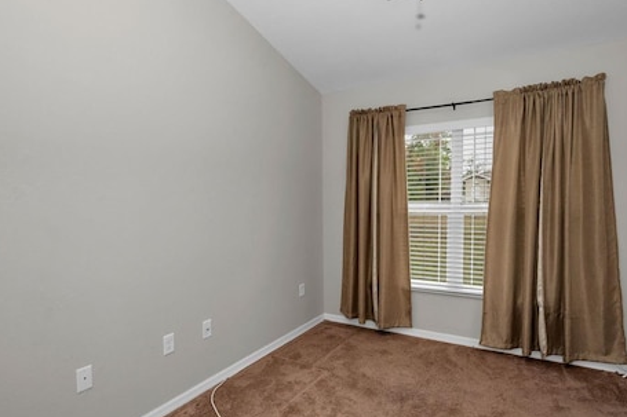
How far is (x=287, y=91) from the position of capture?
3.13 meters

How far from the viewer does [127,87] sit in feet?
6.15

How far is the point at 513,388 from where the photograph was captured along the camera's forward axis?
7.66 ft

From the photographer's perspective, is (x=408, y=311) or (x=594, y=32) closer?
(x=594, y=32)

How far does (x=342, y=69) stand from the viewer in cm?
316

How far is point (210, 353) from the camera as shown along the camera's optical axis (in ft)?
7.91

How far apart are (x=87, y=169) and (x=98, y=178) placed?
0.06 meters

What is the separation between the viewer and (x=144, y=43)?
195 centimetres

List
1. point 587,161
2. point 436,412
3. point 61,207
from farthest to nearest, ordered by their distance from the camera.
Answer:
1. point 587,161
2. point 436,412
3. point 61,207

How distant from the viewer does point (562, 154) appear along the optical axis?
2544mm

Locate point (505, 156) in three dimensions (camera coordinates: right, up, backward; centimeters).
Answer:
(152, 42, -274)

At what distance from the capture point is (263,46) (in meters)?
2.85

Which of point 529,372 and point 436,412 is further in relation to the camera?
point 529,372

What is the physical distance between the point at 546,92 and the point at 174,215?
9.23 feet

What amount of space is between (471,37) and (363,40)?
0.82 metres

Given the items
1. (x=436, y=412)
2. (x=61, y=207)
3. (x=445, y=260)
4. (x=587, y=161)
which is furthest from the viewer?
(x=445, y=260)

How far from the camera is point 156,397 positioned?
2077mm

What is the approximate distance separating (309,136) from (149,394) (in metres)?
2.45

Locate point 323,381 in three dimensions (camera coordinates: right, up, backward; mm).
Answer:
(68, -1206, -2467)

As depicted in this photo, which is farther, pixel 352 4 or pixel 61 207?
pixel 352 4

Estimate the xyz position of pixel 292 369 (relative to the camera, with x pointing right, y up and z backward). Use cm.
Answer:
(-15, -120, -265)

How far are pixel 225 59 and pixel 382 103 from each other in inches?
61.5

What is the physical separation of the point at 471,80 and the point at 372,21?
104cm
